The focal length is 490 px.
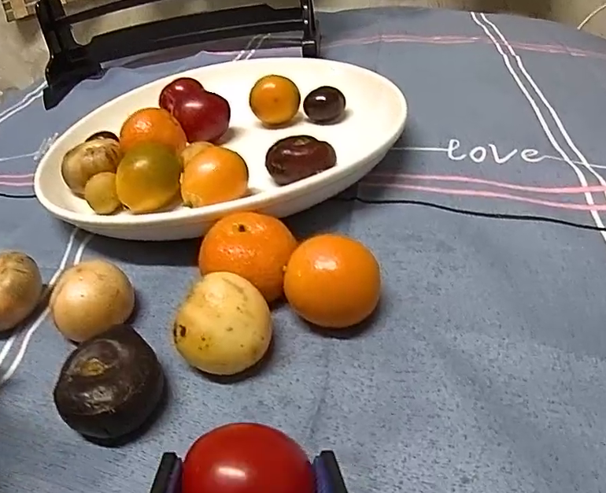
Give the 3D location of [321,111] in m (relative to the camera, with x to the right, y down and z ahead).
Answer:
(0.015, -0.099, 0.343)

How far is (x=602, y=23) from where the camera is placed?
3.036ft

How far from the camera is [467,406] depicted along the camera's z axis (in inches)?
6.26

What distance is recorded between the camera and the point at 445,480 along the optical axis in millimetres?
138

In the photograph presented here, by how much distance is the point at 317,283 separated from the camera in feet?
0.608

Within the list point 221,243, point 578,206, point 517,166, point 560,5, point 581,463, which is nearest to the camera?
point 581,463

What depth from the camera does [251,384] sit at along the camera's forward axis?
0.584 ft

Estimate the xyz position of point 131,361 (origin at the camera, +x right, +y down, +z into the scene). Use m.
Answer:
(-0.063, 0.041, 0.166)

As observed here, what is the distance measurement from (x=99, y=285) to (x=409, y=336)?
0.135 metres

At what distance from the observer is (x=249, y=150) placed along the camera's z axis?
33.0cm

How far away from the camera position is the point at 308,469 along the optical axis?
4.08 inches

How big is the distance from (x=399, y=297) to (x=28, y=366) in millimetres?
174

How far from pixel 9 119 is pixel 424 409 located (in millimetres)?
597

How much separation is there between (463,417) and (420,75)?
355 millimetres

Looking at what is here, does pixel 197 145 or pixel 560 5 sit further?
pixel 560 5

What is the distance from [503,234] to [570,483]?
13.4cm

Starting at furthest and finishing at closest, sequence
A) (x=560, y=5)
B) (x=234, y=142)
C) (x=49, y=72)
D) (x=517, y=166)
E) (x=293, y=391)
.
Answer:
(x=560, y=5)
(x=49, y=72)
(x=234, y=142)
(x=517, y=166)
(x=293, y=391)

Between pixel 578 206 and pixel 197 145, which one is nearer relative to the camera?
pixel 578 206

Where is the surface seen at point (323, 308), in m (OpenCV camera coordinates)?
(0.008, 0.024, 0.186)

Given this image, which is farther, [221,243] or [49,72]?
[49,72]

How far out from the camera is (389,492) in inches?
5.41

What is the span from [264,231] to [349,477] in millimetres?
108

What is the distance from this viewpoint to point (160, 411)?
0.563 ft
